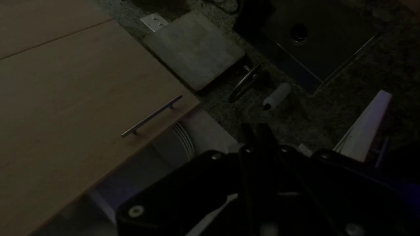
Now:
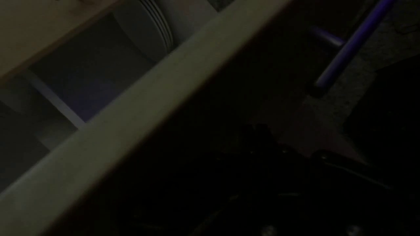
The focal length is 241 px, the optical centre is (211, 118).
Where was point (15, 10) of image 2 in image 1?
[94, 146]
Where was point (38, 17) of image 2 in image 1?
[109, 150]
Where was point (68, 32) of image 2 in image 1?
[128, 160]
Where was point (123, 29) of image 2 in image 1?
[155, 146]
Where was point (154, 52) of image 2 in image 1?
[180, 164]
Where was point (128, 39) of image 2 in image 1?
[157, 152]
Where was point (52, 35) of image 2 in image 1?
[118, 163]
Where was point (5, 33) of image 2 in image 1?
[86, 163]
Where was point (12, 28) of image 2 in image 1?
[90, 159]
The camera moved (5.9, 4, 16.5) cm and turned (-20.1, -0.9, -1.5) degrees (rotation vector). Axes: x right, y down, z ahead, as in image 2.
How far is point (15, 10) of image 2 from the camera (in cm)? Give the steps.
Same point in image 1: (94, 146)
Lens distortion: small
Without the rotation = (94, 146) rotated by (20.1, 0.9, 1.5) degrees = (96, 57)
Parallax in x = 96 − 15 = 81 px
Pixels from centre = 96 − 211 = -115 px
Depth = (focal length × move right − pixels from centre × move ahead) ÷ parallax = (241 × 5.9 − (-115) × 16.5) ÷ 81 = (1421.9 − (-1897.5)) ÷ 81 = 3319.4 ÷ 81 = 41.0 cm
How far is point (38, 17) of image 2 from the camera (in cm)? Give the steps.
Same point in image 1: (109, 150)
Lens distortion: small
Without the rotation = (109, 150) rotated by (20.1, 0.9, 1.5) degrees = (112, 62)
Parallax in x = 112 − 38 = 74 px
Pixels from centre = 112 − 211 = -99 px
Depth = (focal length × move right − pixels from centre × move ahead) ÷ parallax = (241 × 5.9 − (-99) × 16.5) ÷ 74 = (1421.9 − (-1633.5)) ÷ 74 = 3055.4 ÷ 74 = 41.3 cm
